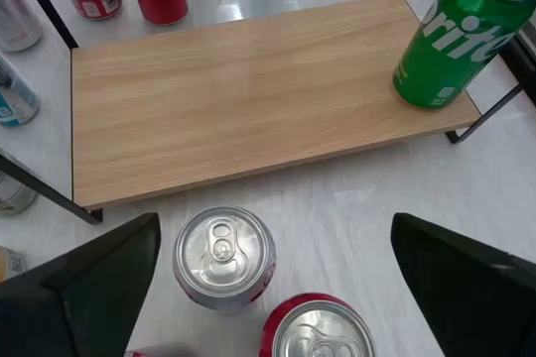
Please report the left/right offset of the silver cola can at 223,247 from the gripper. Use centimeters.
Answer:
2.3cm to the left.
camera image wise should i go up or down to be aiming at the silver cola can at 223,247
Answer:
Down.
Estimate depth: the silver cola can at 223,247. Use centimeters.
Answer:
~18.9cm.
